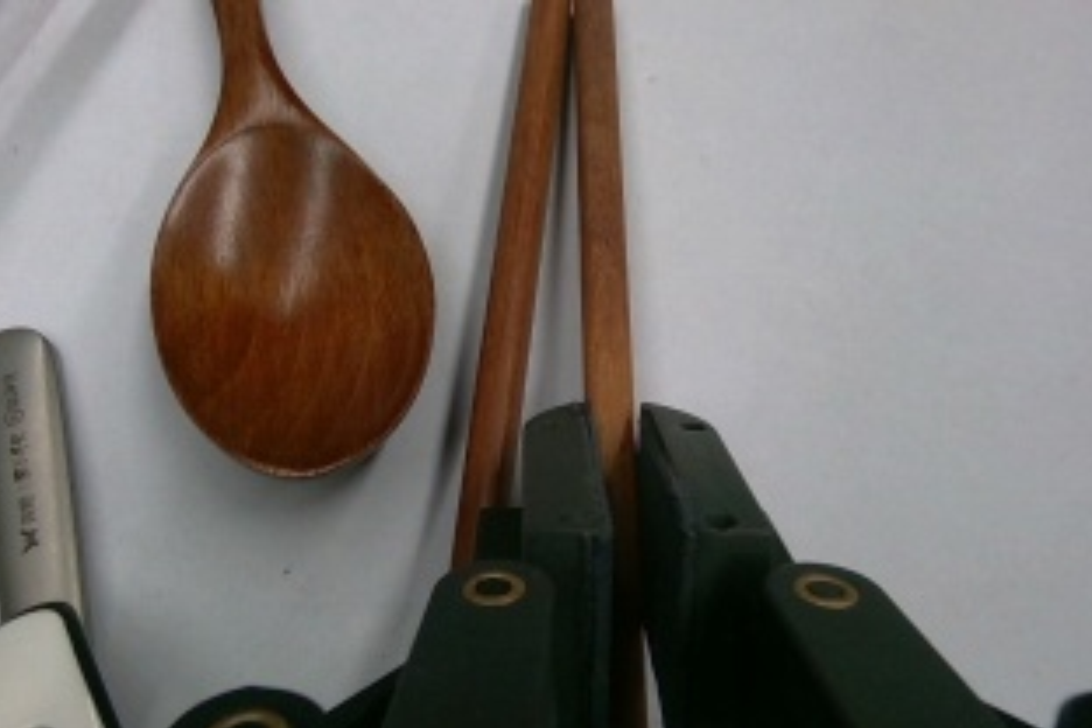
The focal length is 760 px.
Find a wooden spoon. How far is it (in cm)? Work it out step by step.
Location: (292, 285)
Edge pixels: (159, 238), (418, 238)
Size in the image = 418 - 159 = 259 px
Physical size: about 4.0 cm
Depth = focal length * physical size / size in the image = 760 * 4.0 / 259 = 11.7 cm
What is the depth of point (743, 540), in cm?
7.3
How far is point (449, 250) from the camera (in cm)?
13.6
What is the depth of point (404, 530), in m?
0.117
